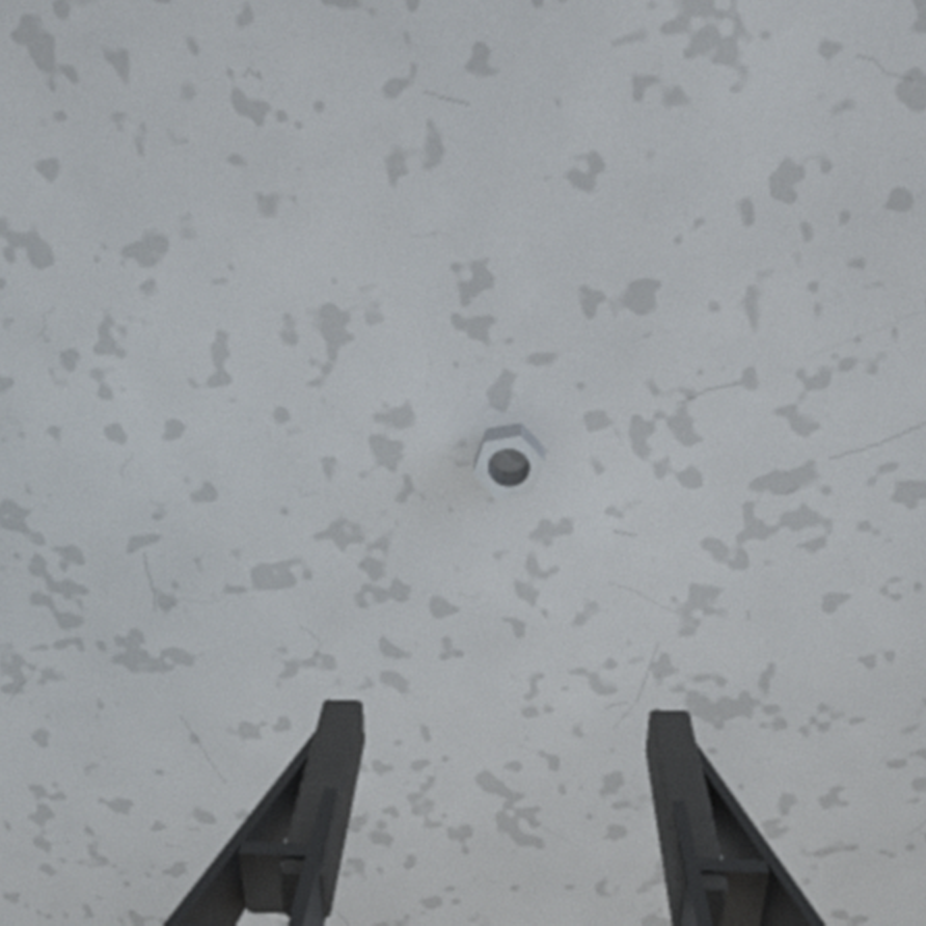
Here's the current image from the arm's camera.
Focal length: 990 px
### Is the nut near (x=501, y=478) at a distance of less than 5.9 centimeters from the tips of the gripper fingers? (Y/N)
N.

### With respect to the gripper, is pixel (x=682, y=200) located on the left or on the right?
Right, judging by the image.

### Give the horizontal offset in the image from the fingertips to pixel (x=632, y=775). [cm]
Best guess: 3.0 centimeters right.

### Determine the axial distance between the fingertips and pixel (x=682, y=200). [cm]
I'd say 8.0 centimeters.

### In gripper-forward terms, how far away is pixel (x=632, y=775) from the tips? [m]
Approximately 0.076 meters.

